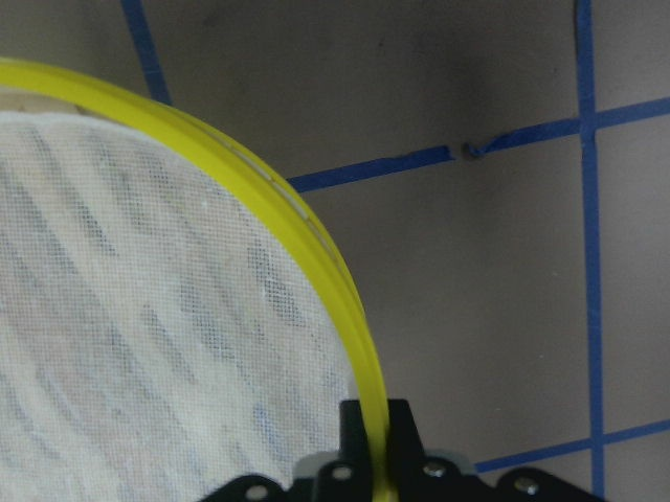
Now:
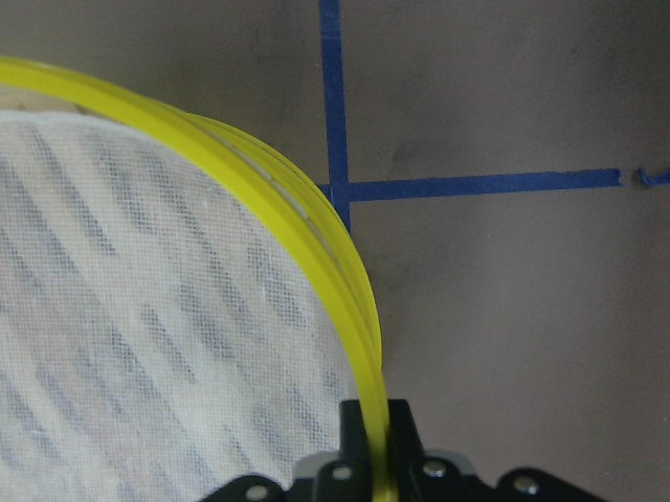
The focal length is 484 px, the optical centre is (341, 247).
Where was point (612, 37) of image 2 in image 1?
[415, 25]
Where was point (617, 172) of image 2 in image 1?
[446, 148]
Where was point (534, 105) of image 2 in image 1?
[354, 100]
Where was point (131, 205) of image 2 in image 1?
moved
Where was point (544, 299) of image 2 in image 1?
[404, 270]
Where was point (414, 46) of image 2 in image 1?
[230, 66]
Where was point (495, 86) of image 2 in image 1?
[314, 89]
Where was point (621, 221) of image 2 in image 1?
[459, 191]
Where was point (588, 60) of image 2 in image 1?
[397, 50]
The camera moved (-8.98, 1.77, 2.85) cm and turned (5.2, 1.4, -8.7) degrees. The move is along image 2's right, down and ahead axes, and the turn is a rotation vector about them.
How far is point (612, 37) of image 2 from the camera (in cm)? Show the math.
Same point in image 1: (415, 25)
Lens distortion: small
Without the rotation = (415, 25) rotated by (-5.2, -1.4, 8.7) degrees = (429, 89)
Shift in x = 429 - 612 = -183 px
Pixels from centre = 429 - 341 = 88 px
Depth = (focal length * move right - pixels from centre * move ahead) / shift = (484 * (-8.98) - 88 * 2.85) / (-183) = (-4346.32 - 250.8) / (-183) = -4597.12 / (-183) = 25.1 cm
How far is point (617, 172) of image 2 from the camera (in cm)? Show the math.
Same point in image 1: (446, 148)
Lens distortion: small
Without the rotation = (446, 148) rotated by (-5.2, -1.4, 8.7) degrees = (443, 209)
Shift in x = 443 - 617 = -174 px
Pixels from centre = 443 - 341 = 102 px
Depth = (focal length * move right - pixels from centre * move ahead) / shift = (484 * (-8.98) - 102 * 2.85) / (-174) = (-4346.32 - 290.7) / (-174) = -4637.02 / (-174) = 26.6 cm
